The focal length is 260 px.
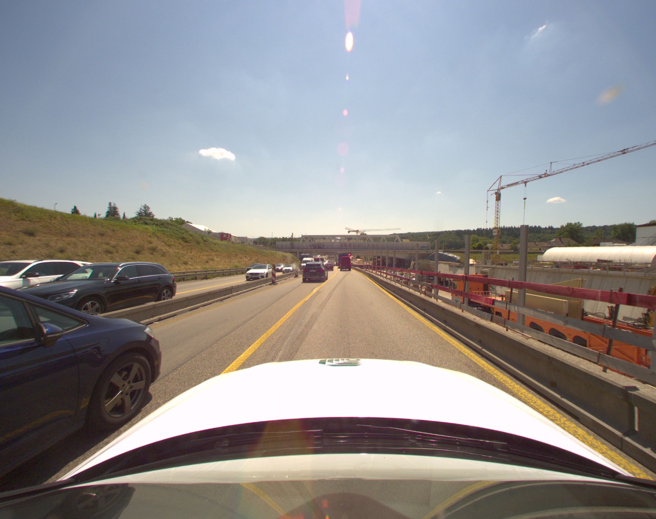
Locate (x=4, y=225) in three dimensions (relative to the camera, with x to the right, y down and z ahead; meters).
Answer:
(-22.00, -2.22, 18.18)

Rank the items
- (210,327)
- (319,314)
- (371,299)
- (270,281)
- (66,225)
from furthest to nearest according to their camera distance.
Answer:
(66,225) > (270,281) > (371,299) > (319,314) > (210,327)

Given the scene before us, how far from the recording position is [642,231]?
64003 mm

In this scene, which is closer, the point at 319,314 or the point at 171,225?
the point at 319,314

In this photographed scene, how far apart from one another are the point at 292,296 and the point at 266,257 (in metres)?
58.1

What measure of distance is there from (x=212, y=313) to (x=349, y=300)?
195 inches

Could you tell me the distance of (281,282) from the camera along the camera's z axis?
65.5ft

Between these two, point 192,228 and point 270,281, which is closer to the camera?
point 270,281

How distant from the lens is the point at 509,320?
5.17 metres

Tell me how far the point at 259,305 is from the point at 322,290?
5211mm

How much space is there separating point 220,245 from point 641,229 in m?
104

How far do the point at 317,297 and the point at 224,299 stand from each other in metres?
4.05

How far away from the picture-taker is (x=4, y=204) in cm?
2031

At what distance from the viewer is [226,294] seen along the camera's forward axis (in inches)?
453

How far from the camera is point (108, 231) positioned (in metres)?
27.3

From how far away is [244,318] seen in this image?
7.09 metres

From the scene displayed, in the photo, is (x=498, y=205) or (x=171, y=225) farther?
(x=498, y=205)

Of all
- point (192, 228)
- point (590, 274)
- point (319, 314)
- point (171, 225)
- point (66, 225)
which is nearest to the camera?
point (319, 314)

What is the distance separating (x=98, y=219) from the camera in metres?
28.8

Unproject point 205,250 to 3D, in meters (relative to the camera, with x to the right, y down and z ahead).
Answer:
(-20.07, -1.39, 42.60)

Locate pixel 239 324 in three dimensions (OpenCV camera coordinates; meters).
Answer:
(-2.21, 1.60, 6.48)

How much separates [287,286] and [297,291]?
3.16 m

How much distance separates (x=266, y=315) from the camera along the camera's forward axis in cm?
745
